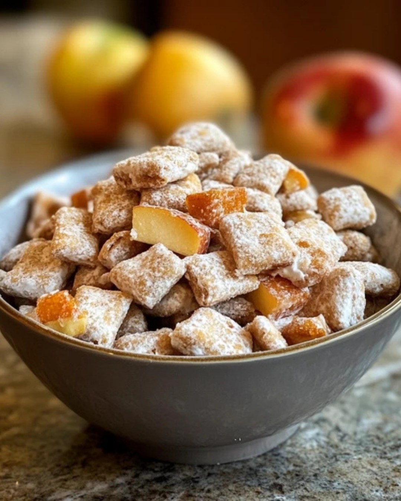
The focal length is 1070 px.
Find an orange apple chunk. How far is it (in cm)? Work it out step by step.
Location: (170, 229)
Edges: (133, 217), (208, 242)
Size in pixels = √((208 - 133)² + (242 - 217)²) = 79 px
True size ≈ 2.5 cm
Distance = focal length · true size / size in pixels = 1070 · 2.5 / 79 = 33.9 cm
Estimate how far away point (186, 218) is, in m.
0.34
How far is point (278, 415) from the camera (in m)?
0.33
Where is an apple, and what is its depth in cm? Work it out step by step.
Location: (94, 77)
Edges: (81, 138), (106, 22)
Size in pixels = √((106 - 81)² + (138 - 22)²) = 119 px
True size ≈ 7.3 cm
Distance = focal length · true size / size in pixels = 1070 · 7.3 / 119 = 65.6 cm
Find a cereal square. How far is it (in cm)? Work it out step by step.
Location: (156, 167)
Edges: (114, 177), (198, 158)
Size in pixels = √((198 - 114)² + (177 - 158)²) = 86 px
True size ≈ 2.8 cm
Distance = focal length · true size / size in pixels = 1070 · 2.8 / 86 = 34.8 cm
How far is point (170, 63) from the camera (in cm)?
63.8
